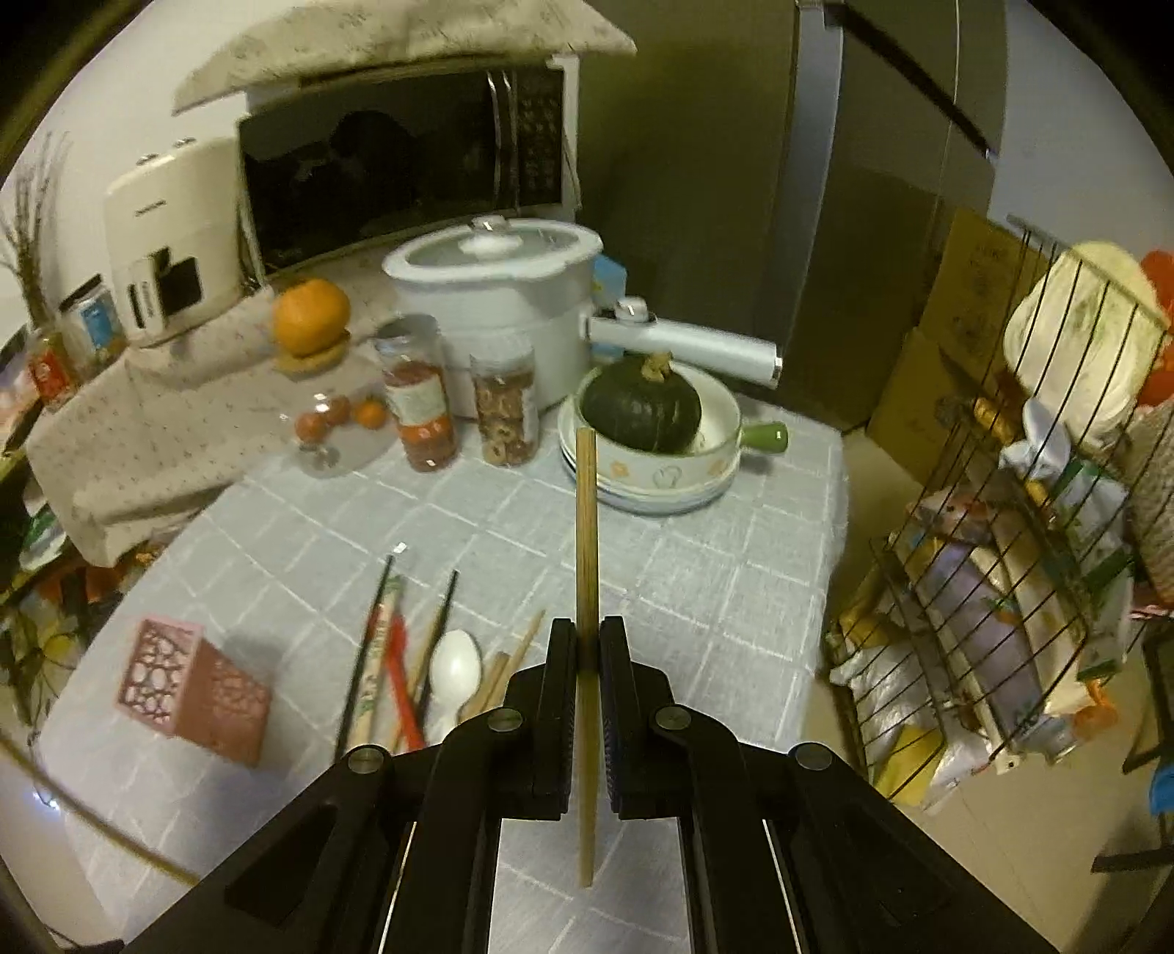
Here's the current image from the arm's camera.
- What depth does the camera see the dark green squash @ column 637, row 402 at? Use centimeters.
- Close to 34.5 centimeters.
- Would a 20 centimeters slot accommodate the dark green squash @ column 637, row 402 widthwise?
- yes
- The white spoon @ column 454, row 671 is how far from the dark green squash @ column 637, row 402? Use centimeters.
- Roughly 24.3 centimeters in a straight line.
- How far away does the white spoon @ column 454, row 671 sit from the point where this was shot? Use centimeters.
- Depth: 29.5 centimeters.
